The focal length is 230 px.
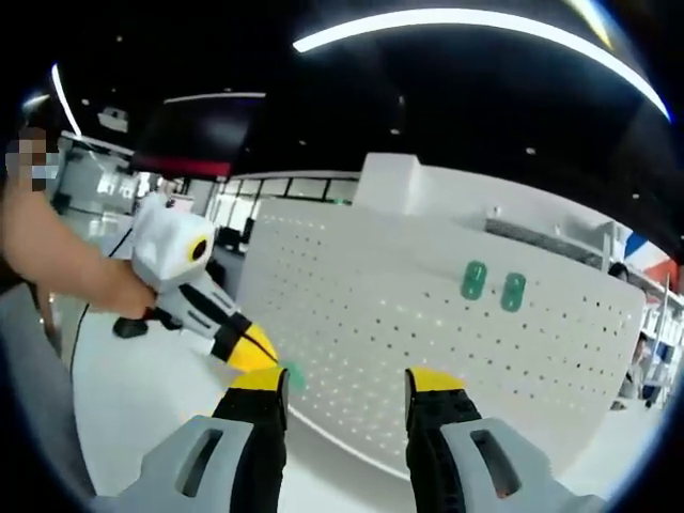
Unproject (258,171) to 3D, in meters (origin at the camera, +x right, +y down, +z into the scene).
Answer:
(-2.070, -2.184, 4.745)

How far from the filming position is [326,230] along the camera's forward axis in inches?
13.67

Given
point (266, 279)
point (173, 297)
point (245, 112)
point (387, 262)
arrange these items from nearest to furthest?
point (173, 297)
point (387, 262)
point (266, 279)
point (245, 112)

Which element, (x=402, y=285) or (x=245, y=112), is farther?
(x=245, y=112)

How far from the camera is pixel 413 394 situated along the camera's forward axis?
7.7cm

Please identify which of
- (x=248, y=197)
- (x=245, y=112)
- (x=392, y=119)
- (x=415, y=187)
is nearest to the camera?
(x=245, y=112)

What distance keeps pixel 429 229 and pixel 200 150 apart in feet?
2.425

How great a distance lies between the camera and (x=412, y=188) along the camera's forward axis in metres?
2.656

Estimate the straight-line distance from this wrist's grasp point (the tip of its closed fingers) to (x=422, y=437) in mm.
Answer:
76

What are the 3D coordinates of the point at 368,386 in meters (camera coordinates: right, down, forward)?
(0.031, 0.169, 0.281)

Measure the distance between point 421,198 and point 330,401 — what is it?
2807mm

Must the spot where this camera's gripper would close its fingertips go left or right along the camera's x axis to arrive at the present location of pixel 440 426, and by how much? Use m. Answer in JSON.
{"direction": "right", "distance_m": 0.019}

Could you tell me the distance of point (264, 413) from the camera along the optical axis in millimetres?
64

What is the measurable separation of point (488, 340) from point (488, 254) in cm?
9.9

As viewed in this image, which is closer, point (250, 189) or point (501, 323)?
point (501, 323)

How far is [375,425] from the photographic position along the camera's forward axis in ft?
0.867

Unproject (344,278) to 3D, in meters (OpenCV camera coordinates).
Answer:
(-0.002, 0.020, 0.320)

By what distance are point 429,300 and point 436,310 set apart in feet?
0.049

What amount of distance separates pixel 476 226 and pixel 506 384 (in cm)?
258.9

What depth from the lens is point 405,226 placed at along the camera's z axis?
0.925 feet

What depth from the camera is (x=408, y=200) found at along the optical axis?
2.638 meters

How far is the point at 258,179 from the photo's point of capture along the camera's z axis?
4.825m

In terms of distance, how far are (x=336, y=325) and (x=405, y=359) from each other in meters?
0.111

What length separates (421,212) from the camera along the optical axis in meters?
2.694

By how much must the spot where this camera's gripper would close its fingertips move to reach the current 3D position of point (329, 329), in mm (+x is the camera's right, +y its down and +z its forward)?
(-35, 41, 196)

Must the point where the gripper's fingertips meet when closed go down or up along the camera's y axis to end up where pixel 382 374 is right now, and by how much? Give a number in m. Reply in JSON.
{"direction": "down", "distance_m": 0.091}

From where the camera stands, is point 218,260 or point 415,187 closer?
point 218,260
